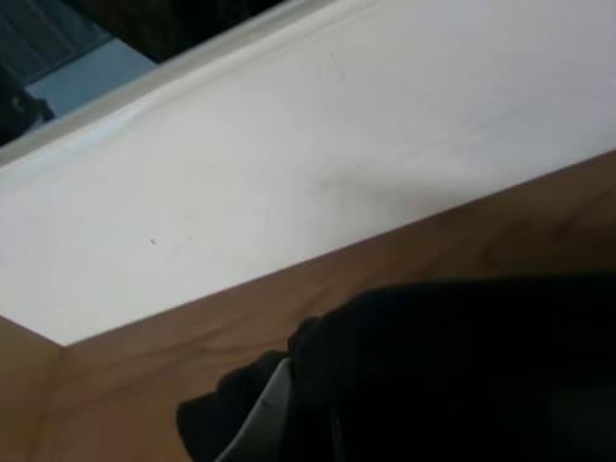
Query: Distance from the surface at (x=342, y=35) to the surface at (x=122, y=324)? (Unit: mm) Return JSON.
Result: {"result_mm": 663}
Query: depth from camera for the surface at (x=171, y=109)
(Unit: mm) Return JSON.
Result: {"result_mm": 488}
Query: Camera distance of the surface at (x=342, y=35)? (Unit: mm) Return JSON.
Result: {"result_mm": 445}
